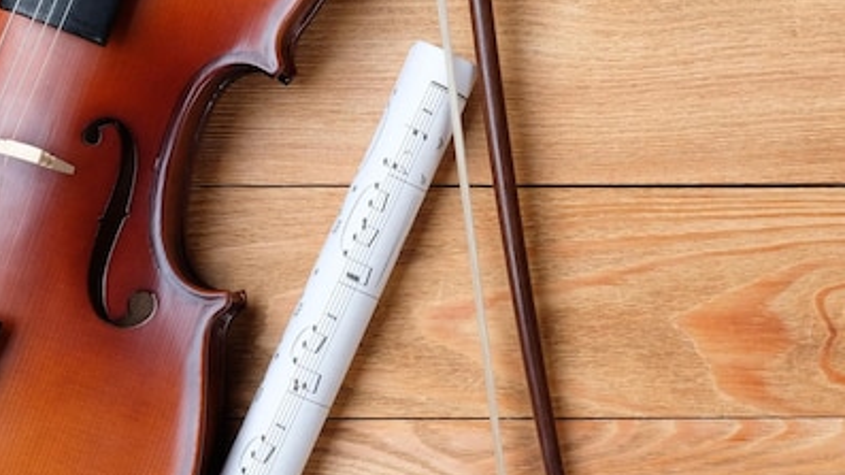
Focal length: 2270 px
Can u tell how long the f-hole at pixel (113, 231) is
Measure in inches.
~2.9 inches

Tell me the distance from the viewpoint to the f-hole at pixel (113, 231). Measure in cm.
~80.0 centimeters

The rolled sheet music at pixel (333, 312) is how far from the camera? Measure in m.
~0.853 meters

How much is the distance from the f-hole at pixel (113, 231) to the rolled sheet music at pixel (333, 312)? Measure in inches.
~3.9 inches

